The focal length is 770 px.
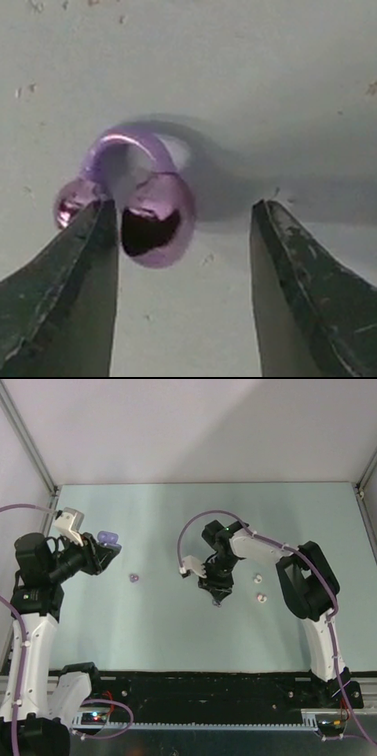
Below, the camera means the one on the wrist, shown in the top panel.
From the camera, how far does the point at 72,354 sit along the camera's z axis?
80 millimetres

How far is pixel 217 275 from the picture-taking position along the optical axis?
16.6 centimetres

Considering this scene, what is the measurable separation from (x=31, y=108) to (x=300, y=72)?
0.182ft

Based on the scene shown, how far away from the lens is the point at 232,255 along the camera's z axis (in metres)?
0.16

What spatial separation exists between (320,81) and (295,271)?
46 mm

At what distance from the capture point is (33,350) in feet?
0.26

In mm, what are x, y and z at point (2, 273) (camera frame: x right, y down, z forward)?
(-43, 20, 182)

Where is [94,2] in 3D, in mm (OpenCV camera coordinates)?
(-18, -35, 142)

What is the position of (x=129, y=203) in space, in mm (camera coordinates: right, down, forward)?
(-12, 3, 157)

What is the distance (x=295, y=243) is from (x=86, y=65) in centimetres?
5.7

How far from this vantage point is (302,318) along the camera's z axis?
90 mm

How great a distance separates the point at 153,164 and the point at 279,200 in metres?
0.03

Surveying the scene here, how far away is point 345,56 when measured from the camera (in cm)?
13.5

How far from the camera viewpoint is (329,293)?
0.10 metres

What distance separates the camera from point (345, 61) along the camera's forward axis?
0.14m

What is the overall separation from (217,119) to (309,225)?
0.03 metres

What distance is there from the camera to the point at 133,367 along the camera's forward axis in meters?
0.19
